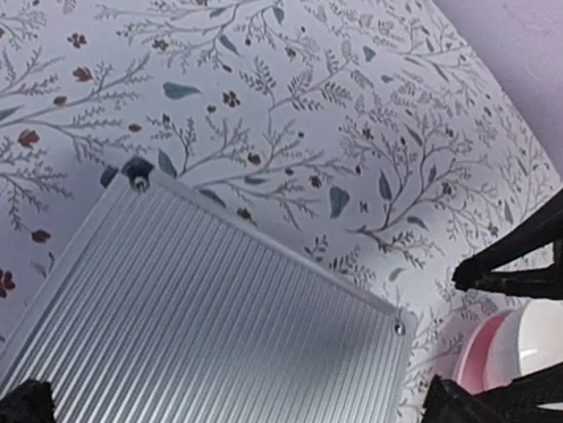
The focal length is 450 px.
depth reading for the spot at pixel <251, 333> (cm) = 22.3
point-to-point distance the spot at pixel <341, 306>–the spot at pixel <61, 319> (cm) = 15.2
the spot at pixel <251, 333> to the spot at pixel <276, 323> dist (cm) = 1.6
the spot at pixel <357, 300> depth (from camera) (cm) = 26.2
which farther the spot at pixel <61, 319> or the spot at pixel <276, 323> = spot at pixel <276, 323>
